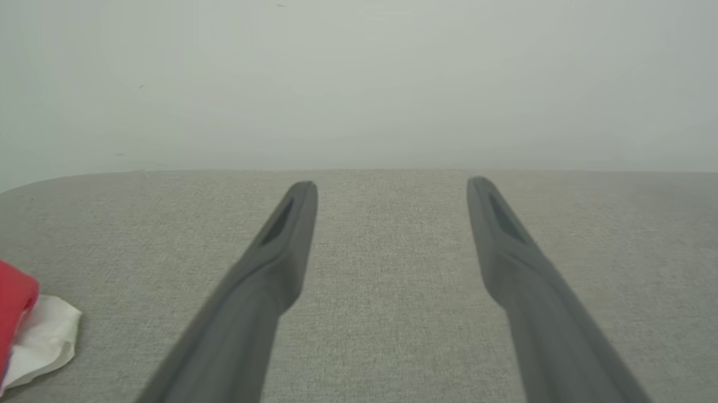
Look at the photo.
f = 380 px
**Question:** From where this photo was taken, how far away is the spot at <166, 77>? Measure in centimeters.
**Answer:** 56.1 cm

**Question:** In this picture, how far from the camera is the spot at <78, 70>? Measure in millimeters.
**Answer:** 559 mm

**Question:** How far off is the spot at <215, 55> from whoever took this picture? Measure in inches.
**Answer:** 21.3 in

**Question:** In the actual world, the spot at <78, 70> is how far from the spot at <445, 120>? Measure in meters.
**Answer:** 0.532 m

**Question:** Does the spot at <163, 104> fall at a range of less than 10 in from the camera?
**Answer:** No

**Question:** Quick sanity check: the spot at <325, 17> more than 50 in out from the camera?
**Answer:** No

